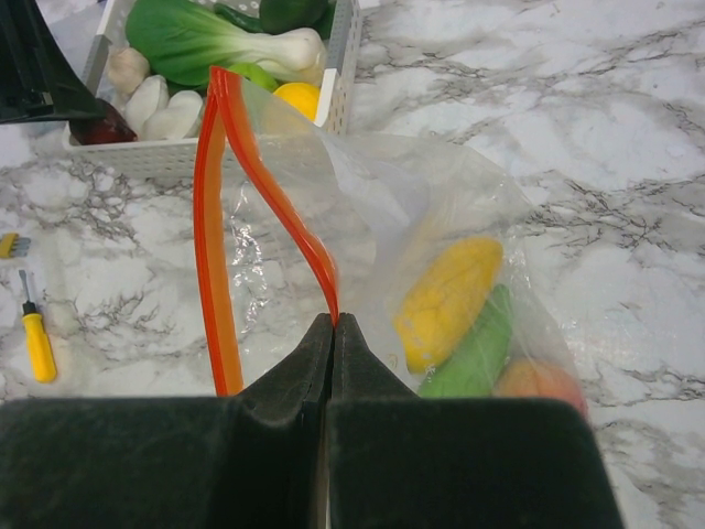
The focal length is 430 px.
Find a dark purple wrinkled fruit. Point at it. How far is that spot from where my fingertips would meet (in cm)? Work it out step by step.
Where the fingertips would meet: pixel (337, 324), depth ≈ 14.9 cm
Dark purple wrinkled fruit: pixel (111, 129), depth ≈ 42.8 cm
Ahead = object depth - fingertip depth = 42.8 - 14.9 = 27.9 cm
Right of the fingertips ≈ -23.8 cm
Down from the fingertips ≈ -15.7 cm
Total distance = √(ahead² + right² + down²) = √(27.9² + (-23.8)² + (-15.7)²) = 39.9 cm
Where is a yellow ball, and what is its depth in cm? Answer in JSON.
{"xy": [302, 96], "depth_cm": 38.5}
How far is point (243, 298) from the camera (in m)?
0.43
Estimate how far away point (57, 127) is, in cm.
58.2
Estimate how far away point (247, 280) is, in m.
0.43
